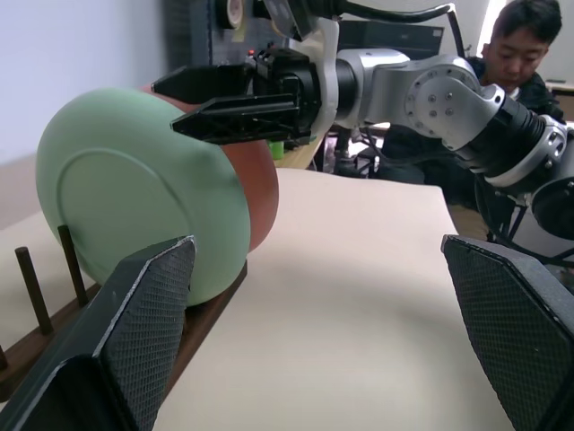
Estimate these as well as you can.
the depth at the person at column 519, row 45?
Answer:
915 millimeters.
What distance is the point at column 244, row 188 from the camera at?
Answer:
284 millimeters.
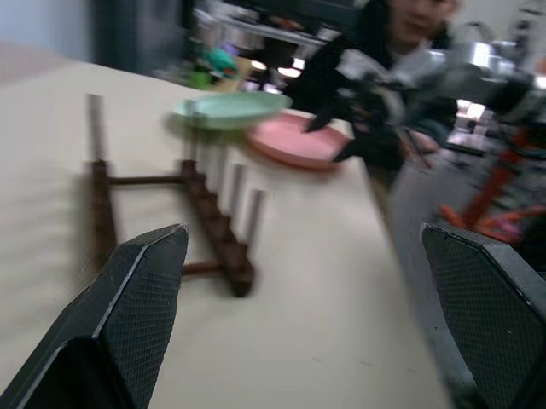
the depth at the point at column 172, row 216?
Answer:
344 millimeters.
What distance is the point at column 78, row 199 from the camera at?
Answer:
335 millimeters.
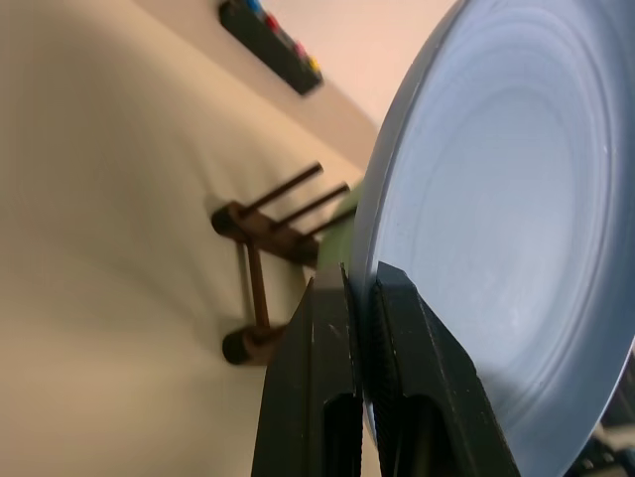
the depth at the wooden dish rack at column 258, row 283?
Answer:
312 millimeters.
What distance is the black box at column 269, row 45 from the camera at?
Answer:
524 millimeters.
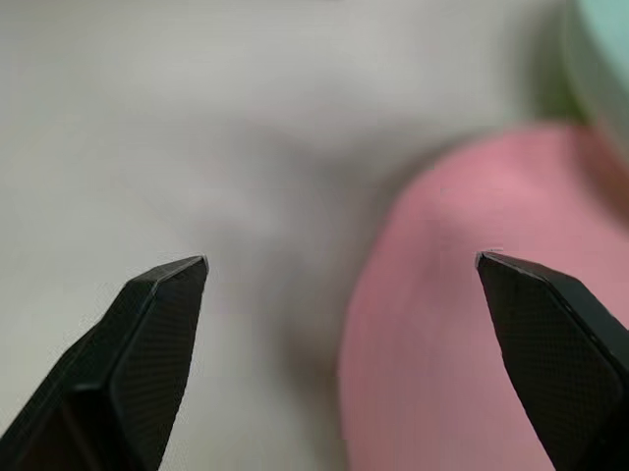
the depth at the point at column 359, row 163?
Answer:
175 millimeters.
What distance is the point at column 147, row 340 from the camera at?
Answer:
66 millimeters.
